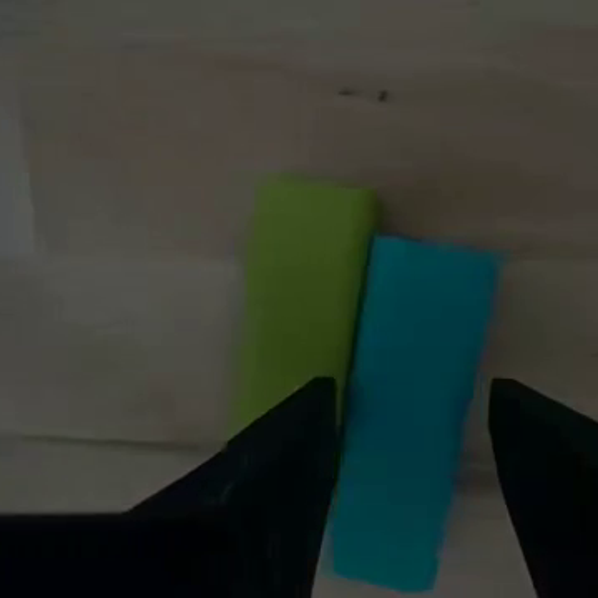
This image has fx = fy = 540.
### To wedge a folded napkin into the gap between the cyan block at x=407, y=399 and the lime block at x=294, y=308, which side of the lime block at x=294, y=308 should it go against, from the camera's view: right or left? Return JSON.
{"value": "right"}

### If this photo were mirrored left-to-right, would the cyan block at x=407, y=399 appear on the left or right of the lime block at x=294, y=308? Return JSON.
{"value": "left"}

